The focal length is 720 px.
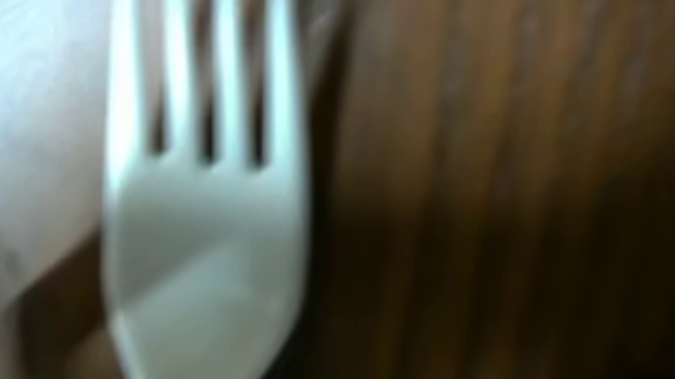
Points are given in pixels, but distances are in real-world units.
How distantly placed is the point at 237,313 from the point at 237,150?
22 mm

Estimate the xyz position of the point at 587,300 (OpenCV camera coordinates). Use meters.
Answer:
(0.032, 0.014, 0.097)

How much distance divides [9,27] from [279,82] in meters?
0.035

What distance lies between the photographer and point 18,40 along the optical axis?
0.287 ft

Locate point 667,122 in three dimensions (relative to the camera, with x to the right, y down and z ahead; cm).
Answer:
(3.9, -0.8, 8.8)

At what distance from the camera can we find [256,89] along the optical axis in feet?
0.291

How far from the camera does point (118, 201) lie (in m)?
0.093

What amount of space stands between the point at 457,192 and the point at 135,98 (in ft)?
0.139

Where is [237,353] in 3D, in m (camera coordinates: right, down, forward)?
(-0.014, 0.022, 0.097)

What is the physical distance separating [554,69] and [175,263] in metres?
0.054

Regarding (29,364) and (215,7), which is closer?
(215,7)

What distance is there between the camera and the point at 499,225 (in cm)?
9.4

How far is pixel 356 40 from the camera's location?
0.284ft

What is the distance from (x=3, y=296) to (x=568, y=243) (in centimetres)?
7.9

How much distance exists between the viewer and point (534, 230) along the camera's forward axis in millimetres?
94

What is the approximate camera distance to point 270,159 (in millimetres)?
89

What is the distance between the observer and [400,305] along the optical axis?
0.098 meters

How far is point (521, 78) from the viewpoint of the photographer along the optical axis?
87 mm

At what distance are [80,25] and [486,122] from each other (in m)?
0.052
